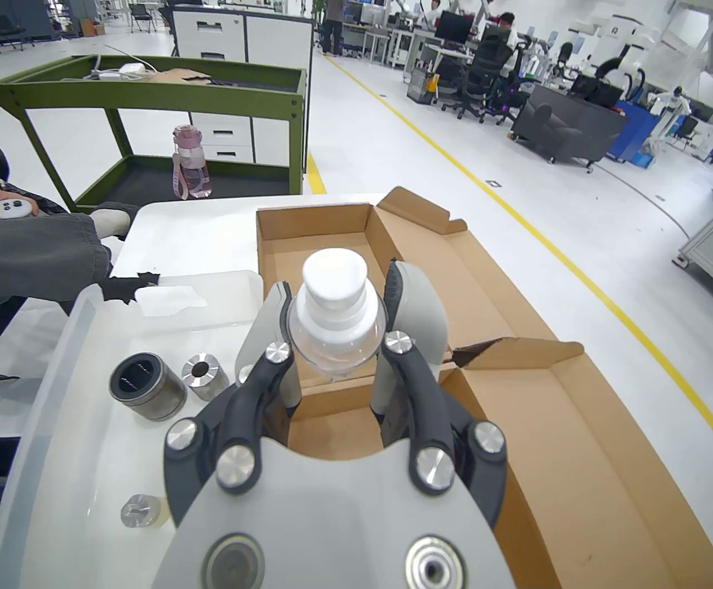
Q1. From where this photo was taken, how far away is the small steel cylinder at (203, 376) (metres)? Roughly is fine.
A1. Roughly 0.28 m.

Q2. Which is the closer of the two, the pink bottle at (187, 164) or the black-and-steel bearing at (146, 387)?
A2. The black-and-steel bearing.

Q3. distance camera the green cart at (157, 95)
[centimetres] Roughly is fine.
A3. Roughly 54 cm.

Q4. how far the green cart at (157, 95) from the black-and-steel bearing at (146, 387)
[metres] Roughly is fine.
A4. Roughly 0.62 m.

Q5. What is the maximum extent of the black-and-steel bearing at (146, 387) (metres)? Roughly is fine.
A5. Roughly 0.08 m.

